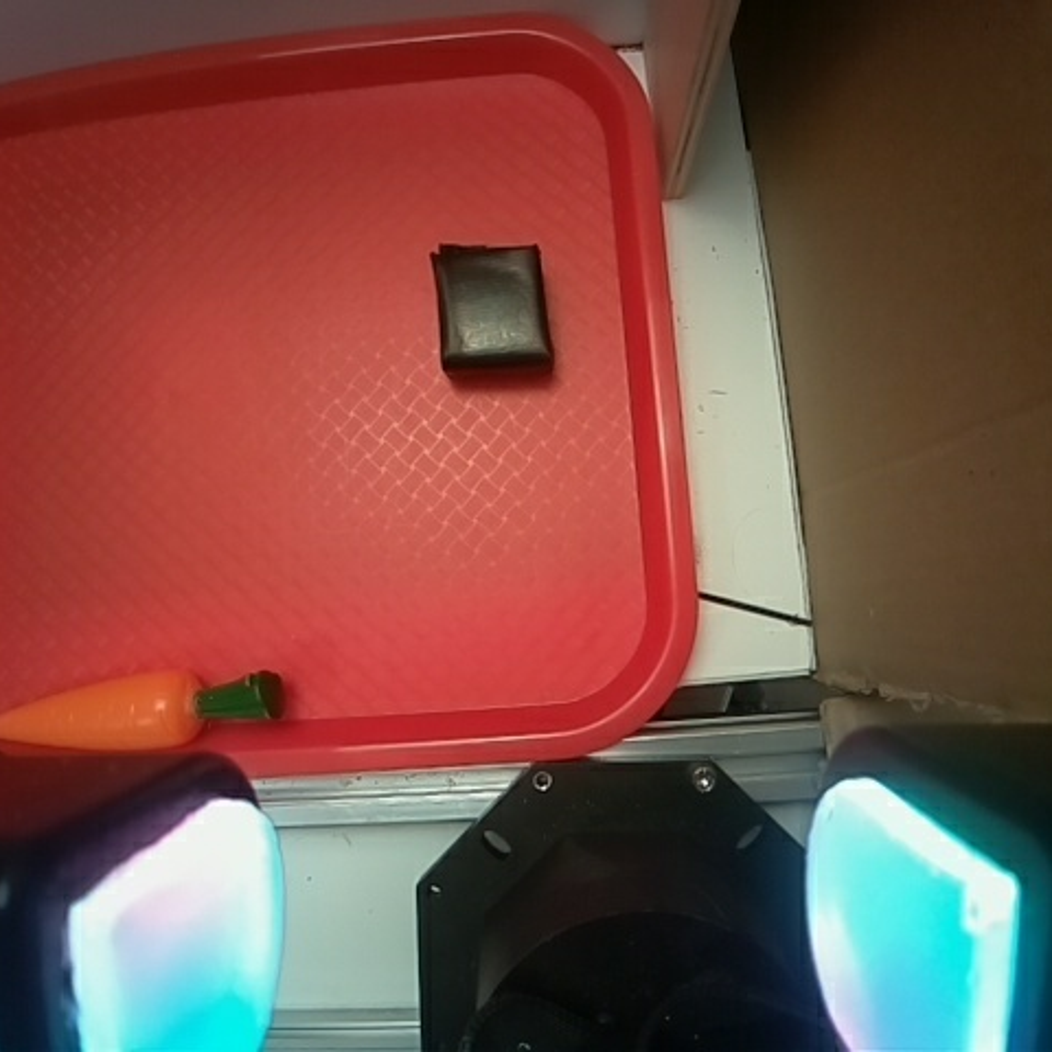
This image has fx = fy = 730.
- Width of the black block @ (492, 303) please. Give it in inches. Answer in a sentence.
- In reality, the black block @ (492, 303) is 1.7 in wide.
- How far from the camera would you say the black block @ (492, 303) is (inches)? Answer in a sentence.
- From where the picture was taken, the black block @ (492, 303) is about 11.9 in away.
